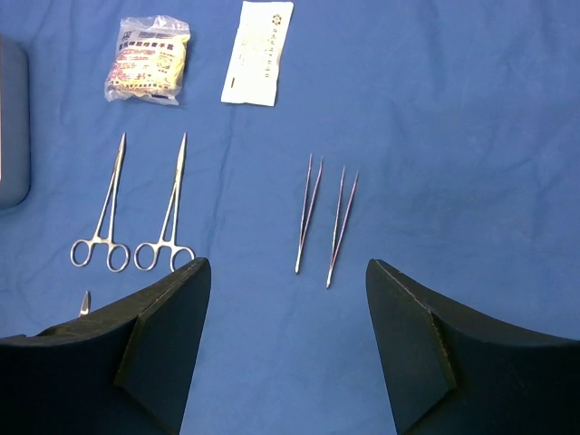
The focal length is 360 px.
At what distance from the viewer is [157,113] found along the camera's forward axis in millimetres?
413

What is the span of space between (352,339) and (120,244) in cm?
26.8

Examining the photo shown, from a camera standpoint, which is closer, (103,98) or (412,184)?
(412,184)

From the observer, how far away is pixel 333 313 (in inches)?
13.17

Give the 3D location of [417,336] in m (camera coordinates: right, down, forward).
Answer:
(0.032, 0.030, 0.087)

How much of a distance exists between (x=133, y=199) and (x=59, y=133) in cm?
14.5

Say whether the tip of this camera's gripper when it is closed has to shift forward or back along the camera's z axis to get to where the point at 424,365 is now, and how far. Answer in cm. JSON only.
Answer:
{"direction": "back", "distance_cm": 6.6}

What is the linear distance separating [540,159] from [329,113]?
7.85 inches

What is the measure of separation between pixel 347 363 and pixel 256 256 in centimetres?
13.2

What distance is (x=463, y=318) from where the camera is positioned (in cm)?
8.1

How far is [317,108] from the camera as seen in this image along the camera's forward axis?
0.372 m

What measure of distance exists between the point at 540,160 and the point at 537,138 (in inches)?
0.85

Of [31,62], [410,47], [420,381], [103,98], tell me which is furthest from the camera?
[31,62]

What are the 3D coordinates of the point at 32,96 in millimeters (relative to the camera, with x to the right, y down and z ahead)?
(-334, -157, 460)

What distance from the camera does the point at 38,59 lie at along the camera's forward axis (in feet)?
1.535

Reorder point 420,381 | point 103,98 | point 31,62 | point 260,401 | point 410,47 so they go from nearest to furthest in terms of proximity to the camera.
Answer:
point 420,381
point 260,401
point 410,47
point 103,98
point 31,62

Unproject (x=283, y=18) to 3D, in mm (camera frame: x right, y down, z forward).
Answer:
(-6, -221, 397)

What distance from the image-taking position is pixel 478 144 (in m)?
0.331

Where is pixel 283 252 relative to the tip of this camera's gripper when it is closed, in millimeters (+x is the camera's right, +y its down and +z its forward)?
(-2, 17, 205)

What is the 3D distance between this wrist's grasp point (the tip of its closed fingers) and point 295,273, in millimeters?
200

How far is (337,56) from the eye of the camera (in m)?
0.377

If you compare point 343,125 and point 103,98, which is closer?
point 343,125

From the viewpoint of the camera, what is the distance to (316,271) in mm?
344

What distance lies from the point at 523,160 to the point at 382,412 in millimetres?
259

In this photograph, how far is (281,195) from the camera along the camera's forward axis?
365 millimetres

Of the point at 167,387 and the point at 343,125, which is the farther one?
the point at 343,125

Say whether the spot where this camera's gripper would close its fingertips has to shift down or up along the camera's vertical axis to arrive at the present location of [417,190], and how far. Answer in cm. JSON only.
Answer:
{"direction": "up", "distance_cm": 4.3}
